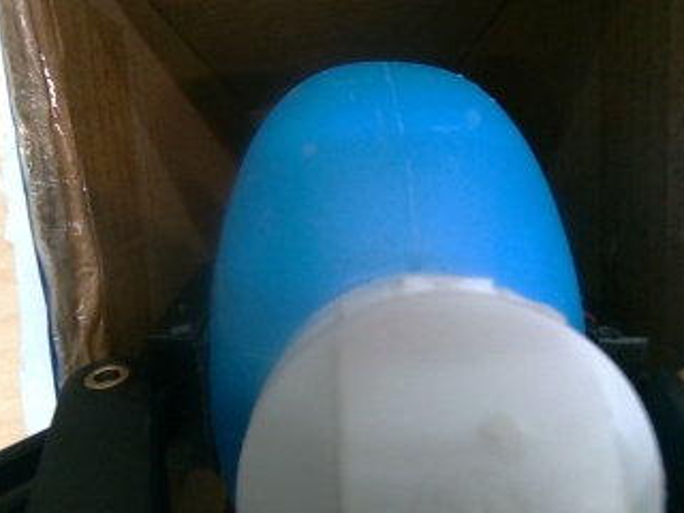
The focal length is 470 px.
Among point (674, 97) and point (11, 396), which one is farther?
point (11, 396)

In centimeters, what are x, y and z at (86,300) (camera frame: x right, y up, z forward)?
(-3.8, -0.7, 6.8)

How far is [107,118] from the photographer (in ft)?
0.243

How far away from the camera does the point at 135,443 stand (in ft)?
0.198

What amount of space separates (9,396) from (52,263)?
245mm

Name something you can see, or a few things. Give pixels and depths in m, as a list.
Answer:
- brown box walls (88, 193): 0.067 m

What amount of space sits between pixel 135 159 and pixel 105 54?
0.058 feet

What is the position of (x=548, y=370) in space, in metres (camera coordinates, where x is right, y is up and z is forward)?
(0.026, -0.014, 0.059)

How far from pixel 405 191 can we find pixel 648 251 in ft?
0.130

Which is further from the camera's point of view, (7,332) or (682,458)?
(7,332)

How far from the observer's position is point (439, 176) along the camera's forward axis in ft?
0.258

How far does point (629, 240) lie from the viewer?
79 millimetres

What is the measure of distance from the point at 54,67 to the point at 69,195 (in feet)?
0.059

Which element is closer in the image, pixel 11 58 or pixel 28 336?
pixel 11 58

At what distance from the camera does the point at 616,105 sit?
8.5 cm

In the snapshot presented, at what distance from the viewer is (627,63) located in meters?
0.082

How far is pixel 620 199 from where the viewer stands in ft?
0.270

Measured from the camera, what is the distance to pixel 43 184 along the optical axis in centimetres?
6.2
